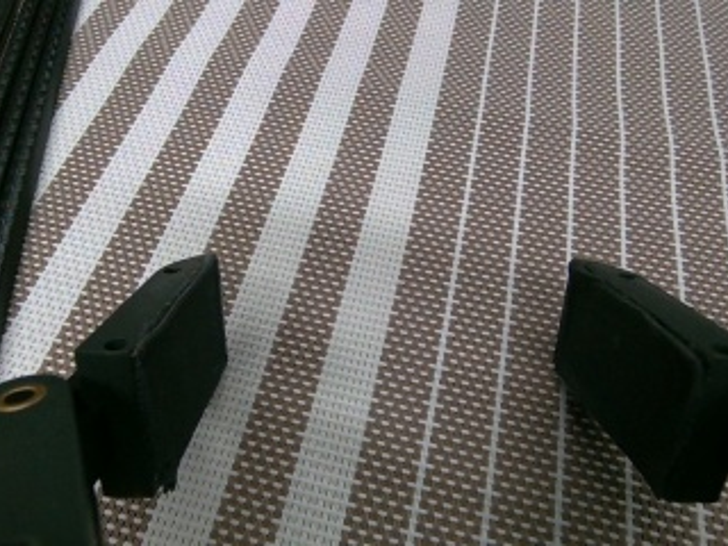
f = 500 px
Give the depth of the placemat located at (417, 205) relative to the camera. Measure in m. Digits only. 0.123
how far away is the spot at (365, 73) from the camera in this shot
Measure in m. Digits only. 0.145
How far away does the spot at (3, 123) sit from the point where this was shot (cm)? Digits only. 12.8
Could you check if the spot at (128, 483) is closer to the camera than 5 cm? No
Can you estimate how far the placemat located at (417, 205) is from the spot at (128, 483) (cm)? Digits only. 8.6
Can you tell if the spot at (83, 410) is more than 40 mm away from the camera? Yes
